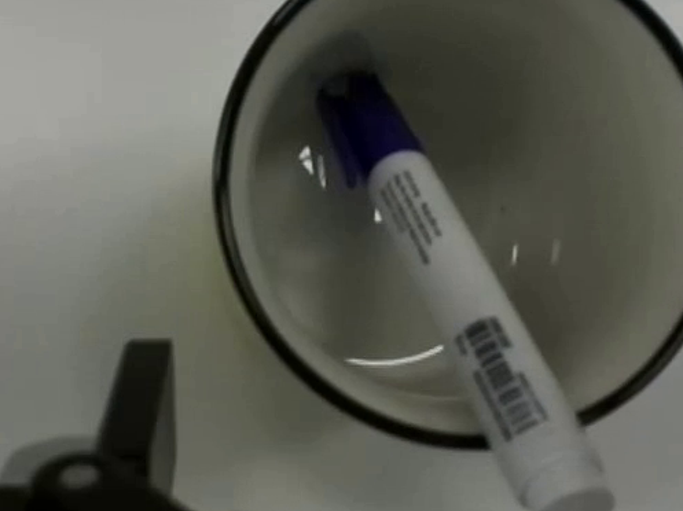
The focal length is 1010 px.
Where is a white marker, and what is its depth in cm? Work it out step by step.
Position in the image: (470, 297)
Endpoints: (433, 318), (499, 283)
Apparent span = sqrt((499 - 433)^2 + (318 - 283)^2) = 75 px
Actual span ≈ 1.4 cm
Distance from the camera = focal length * actual span / apparent span = 1010 * 1.4 / 75 = 18.9 cm
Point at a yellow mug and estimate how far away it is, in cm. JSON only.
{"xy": [592, 106], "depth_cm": 20.8}
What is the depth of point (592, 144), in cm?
21.4
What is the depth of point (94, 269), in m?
0.259
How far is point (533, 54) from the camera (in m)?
0.211
